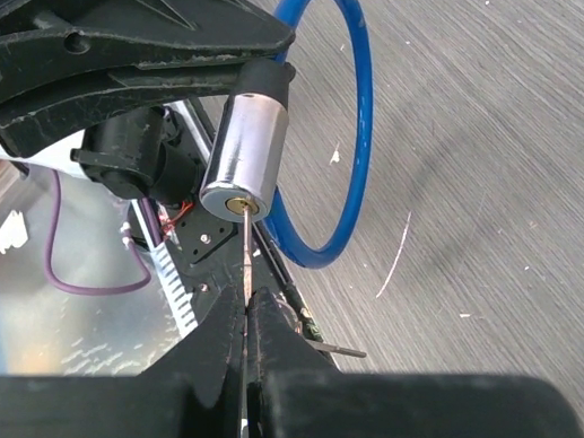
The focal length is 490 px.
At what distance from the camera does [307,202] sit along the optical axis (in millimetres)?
487

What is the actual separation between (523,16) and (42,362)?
66.6 cm

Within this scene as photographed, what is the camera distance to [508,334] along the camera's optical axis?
1.219 ft

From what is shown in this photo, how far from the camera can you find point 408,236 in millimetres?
429

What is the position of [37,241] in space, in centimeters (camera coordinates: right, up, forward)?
(-37.5, -3.2, 69.1)

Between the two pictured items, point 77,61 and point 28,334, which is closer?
point 77,61

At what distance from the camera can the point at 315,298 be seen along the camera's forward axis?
45.6 centimetres

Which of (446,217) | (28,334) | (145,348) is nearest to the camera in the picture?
(446,217)

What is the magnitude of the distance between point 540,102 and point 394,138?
118 mm

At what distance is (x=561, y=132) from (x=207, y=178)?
0.329m

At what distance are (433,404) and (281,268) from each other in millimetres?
451

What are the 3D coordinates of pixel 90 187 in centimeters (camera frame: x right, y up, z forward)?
(-28.1, 4.3, 66.4)

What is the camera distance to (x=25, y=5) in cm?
16.5

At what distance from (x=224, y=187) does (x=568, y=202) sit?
0.312 meters

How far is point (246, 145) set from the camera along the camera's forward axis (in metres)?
0.169

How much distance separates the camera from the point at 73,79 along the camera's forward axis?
0.626 feet

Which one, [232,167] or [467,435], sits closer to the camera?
[467,435]

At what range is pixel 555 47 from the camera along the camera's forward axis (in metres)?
0.413

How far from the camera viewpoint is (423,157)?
17.39 inches

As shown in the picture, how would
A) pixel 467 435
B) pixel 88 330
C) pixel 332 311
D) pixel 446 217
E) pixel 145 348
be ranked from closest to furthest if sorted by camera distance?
pixel 467 435 → pixel 446 217 → pixel 332 311 → pixel 145 348 → pixel 88 330

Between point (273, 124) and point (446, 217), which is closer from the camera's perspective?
point (273, 124)

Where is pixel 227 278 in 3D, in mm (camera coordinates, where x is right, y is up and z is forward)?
(-68, -62, 507)

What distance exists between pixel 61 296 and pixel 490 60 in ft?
1.884
